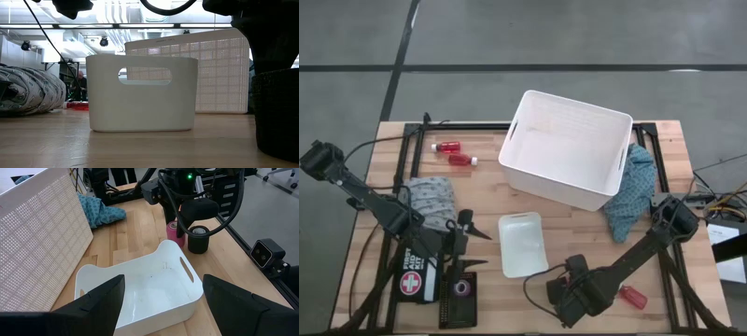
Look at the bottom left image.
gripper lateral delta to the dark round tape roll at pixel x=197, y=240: Right 95mm
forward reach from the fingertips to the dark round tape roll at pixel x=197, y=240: 236mm
